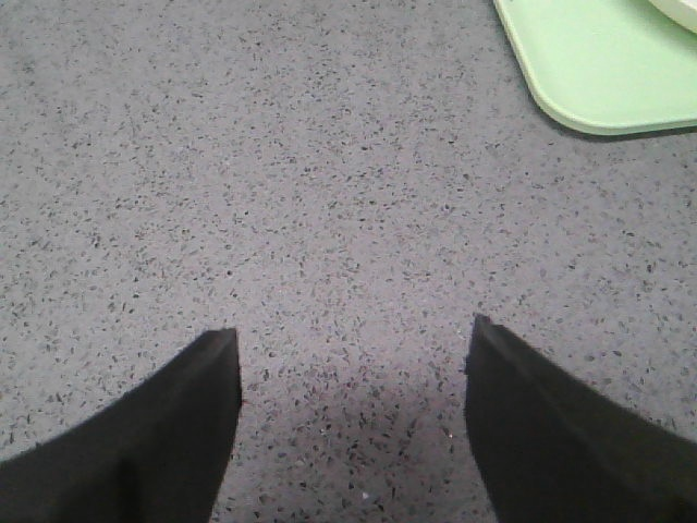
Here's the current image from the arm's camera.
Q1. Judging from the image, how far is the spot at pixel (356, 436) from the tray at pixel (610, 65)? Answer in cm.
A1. It's about 24.2 cm.

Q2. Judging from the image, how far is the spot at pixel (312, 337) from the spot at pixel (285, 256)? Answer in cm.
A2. It's about 4.1 cm.

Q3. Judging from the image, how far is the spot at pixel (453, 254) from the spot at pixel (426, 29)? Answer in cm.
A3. It's about 15.3 cm.

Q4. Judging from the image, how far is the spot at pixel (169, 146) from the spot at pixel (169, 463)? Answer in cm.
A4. It's about 22.8 cm.

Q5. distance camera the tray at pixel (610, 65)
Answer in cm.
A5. That's 30.0 cm.

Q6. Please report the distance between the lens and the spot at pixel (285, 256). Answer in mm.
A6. 246 mm, roughly.

